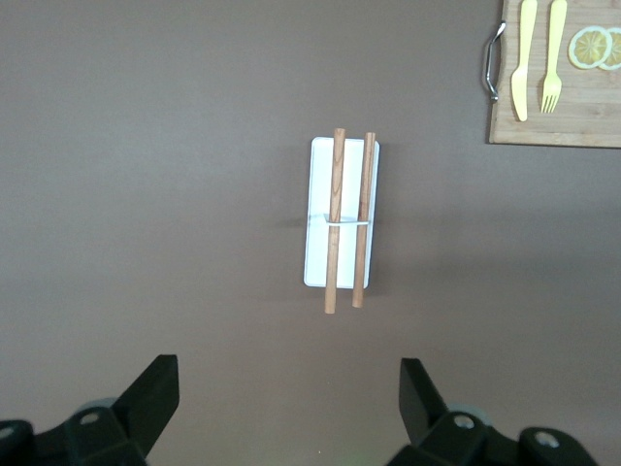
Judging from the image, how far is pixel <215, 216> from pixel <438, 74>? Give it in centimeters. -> About 41.7 cm
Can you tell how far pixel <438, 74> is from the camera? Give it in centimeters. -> About 58.2 cm
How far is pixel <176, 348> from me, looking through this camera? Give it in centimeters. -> About 64.9 cm
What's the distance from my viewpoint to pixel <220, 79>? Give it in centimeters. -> About 58.2 cm
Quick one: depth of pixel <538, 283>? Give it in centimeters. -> About 63.3 cm
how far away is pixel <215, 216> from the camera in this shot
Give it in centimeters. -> About 61.5 cm
